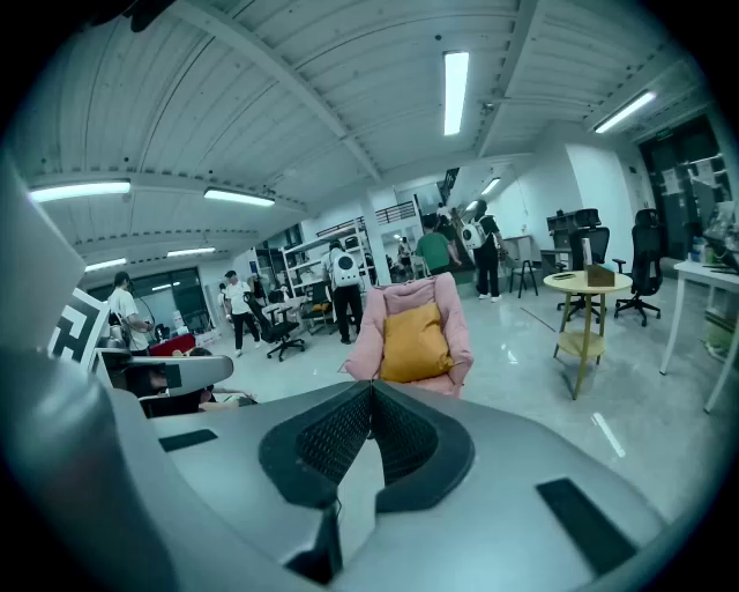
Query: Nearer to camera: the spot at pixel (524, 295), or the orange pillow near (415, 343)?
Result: orange pillow near (415, 343)
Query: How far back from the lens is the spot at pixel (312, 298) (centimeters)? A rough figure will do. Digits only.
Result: 346
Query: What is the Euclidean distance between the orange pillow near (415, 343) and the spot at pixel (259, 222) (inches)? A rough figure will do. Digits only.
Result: 182
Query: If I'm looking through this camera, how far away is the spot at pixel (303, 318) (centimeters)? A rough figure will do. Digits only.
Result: 321
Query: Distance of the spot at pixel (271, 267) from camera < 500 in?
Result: Yes.
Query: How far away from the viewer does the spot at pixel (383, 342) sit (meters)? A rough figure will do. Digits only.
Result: 1.10
